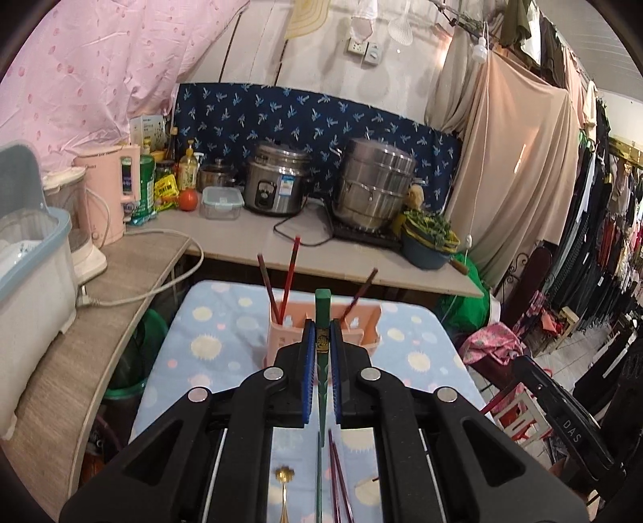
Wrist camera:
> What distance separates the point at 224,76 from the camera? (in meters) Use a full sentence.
The point at 224,76 appears at a camera distance of 0.89 m.
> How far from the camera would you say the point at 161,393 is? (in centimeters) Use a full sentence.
The camera is separated from the point at 161,393 by 30 cm.
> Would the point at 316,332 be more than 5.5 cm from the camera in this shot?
yep
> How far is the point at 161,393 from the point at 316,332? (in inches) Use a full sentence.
As the crow flies, the point at 161,393 to the point at 316,332 is 14 in.
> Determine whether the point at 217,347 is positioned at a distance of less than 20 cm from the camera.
nope
